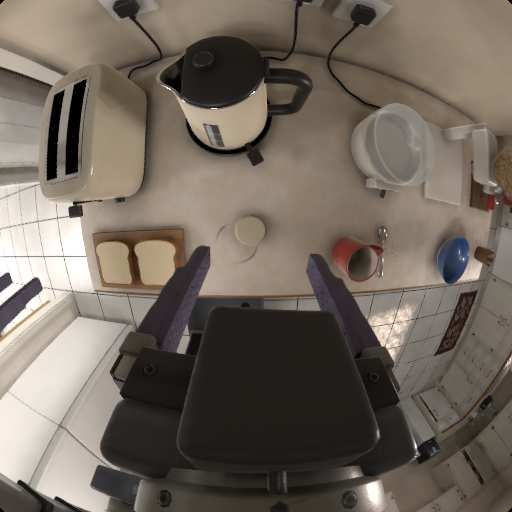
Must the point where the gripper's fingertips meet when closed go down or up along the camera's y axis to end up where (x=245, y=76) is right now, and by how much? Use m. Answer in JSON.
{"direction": "up", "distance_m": 0.214}

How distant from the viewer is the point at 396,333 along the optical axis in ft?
5.679

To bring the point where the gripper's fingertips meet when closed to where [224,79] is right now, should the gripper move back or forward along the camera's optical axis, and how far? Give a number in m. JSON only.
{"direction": "forward", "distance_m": 0.024}

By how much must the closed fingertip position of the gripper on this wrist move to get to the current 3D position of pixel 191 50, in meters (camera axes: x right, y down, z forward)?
(-0.084, -0.262, 0.008)

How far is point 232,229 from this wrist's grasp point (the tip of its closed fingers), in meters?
0.315

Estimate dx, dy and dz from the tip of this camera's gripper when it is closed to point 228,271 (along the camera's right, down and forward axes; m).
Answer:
(-0.067, 0.034, 0.334)

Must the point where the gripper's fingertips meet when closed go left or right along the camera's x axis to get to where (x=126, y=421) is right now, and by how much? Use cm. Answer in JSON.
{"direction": "left", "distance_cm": 3.4}

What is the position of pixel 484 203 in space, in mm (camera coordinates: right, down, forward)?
(833, -191, 453)

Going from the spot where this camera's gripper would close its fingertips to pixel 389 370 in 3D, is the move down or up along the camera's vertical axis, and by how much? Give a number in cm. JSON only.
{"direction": "down", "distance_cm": 4.2}

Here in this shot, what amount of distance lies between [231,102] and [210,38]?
11.0cm

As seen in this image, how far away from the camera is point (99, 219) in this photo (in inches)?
17.58

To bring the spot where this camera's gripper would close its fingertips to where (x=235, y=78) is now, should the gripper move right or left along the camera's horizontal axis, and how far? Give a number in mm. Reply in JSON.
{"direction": "left", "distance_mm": 27}

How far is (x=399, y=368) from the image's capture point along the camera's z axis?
1.923 metres

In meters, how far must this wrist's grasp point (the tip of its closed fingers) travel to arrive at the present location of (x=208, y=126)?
0.229

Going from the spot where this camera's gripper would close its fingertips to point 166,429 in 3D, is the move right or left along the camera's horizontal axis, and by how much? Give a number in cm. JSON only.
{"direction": "left", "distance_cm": 2.3}

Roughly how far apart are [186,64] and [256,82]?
0.094m

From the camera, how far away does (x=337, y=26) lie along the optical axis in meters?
0.228

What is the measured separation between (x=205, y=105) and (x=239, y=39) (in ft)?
0.361

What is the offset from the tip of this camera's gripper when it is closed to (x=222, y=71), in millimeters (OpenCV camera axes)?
(-42, -220, 19)

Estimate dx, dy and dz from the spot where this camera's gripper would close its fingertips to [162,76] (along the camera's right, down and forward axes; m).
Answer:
(-0.125, -0.238, 0.027)
